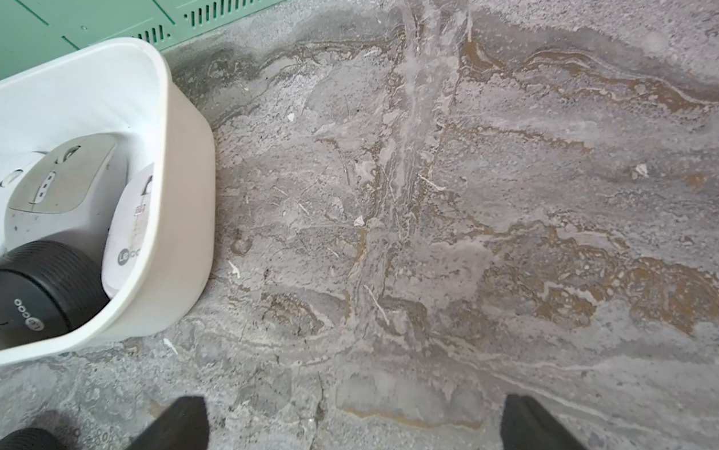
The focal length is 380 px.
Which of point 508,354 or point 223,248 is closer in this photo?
point 508,354

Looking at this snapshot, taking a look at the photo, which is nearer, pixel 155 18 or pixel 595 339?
pixel 595 339

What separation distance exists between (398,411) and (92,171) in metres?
0.232

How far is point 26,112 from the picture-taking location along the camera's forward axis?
0.859 ft

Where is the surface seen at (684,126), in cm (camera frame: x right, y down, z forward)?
(16.2, -4.6, 18.8)

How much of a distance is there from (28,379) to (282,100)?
23.8cm

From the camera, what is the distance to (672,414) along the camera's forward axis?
6.38 inches

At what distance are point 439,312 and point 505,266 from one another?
0.039m

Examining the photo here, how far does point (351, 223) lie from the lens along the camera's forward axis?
22.3cm

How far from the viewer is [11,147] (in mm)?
285

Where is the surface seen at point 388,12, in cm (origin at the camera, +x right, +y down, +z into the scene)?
(2.0, -13.8, 25.8)

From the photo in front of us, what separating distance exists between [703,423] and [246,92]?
296 mm

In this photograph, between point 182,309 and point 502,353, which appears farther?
point 182,309

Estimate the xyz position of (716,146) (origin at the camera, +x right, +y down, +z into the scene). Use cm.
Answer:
(17.1, -3.5, 18.2)

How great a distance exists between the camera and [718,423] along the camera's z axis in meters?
0.158

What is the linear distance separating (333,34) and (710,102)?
0.722 feet

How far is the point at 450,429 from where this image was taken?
183 mm

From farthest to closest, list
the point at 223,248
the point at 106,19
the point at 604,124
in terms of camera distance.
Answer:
the point at 106,19 > the point at 223,248 > the point at 604,124

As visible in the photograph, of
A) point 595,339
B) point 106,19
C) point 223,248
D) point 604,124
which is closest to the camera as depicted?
point 595,339

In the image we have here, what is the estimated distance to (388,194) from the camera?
222 millimetres

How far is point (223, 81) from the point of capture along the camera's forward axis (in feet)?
0.922

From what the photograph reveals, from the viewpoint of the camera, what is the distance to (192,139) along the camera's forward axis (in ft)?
0.714
